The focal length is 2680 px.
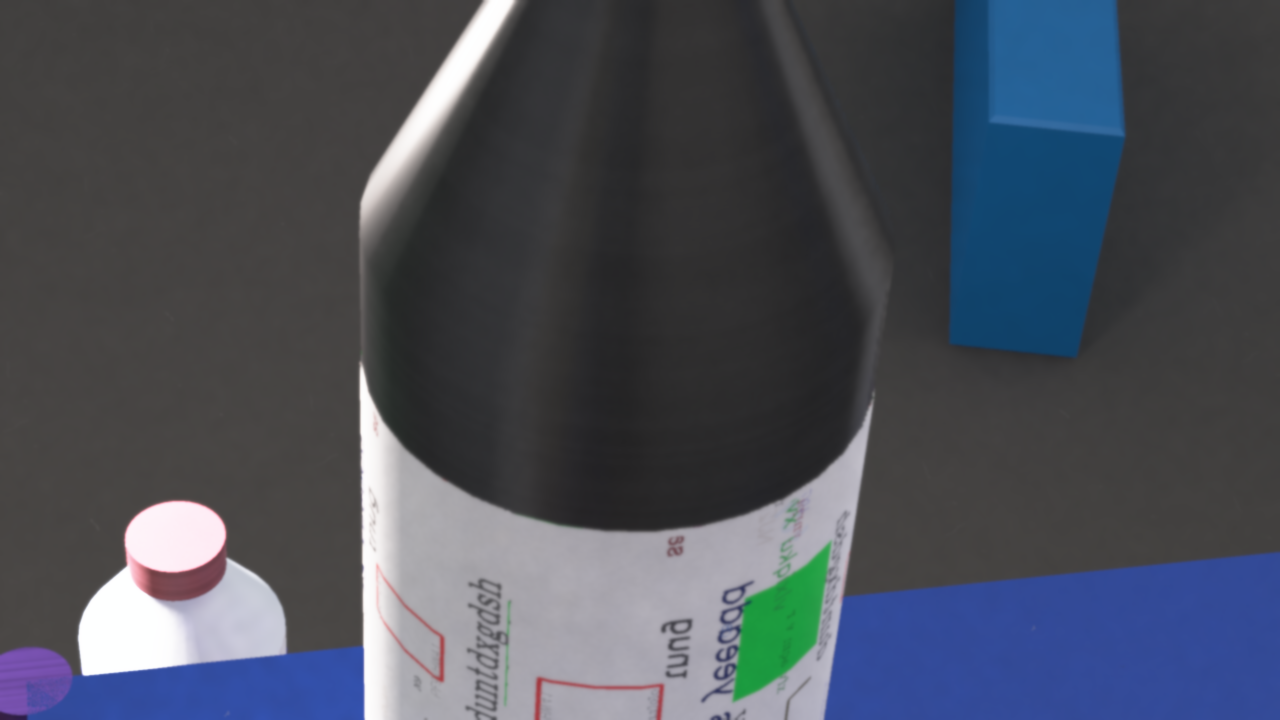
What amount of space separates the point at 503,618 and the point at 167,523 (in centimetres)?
49.2

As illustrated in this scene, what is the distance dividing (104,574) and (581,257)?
160.9cm

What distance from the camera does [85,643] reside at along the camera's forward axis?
837mm

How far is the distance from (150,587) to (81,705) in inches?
13.35

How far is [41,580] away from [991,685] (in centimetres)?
145.5

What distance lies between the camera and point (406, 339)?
33.0cm

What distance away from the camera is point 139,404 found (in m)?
2.006

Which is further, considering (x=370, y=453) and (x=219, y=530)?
(x=219, y=530)

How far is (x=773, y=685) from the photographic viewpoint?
0.365 meters

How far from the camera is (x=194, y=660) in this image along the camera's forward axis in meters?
0.822

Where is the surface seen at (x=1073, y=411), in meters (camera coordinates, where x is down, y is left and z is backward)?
(0.040, -0.333, -2.061)

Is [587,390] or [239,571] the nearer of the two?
[587,390]

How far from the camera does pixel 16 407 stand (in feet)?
6.546

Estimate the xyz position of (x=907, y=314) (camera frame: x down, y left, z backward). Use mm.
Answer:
(-36, -213, -2137)

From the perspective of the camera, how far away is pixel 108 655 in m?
0.827

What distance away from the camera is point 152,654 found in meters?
0.821

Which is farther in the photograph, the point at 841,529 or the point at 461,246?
the point at 841,529

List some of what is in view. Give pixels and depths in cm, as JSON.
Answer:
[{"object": "bottle", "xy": [179, 599], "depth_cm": 81.6}]
